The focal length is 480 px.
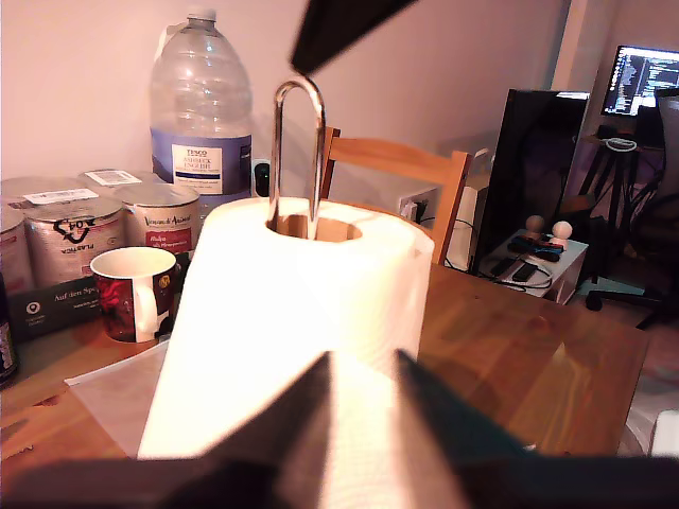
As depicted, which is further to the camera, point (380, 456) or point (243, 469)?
point (380, 456)

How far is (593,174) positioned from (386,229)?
96.60 inches

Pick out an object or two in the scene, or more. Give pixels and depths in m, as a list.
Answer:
- metallic stand (277,148): 0.220 m

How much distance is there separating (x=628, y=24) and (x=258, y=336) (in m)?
2.904

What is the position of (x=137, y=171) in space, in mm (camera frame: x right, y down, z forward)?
(-302, -129, 695)

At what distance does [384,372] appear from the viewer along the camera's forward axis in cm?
18.7

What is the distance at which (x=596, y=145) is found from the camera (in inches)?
91.30

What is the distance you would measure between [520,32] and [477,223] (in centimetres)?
75.6

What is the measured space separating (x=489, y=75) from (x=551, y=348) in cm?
132.7

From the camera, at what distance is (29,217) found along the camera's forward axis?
1.616ft

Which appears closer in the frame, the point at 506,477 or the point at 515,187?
the point at 506,477

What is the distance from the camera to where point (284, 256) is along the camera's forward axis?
0.187 m

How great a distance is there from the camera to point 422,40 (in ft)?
4.179

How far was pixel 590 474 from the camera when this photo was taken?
0.054 meters

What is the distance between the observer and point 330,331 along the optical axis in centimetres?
18.2

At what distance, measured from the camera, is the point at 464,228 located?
5.110 ft

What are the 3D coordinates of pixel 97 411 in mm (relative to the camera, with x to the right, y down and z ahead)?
(-212, 129, 410)

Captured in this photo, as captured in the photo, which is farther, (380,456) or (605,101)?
(605,101)
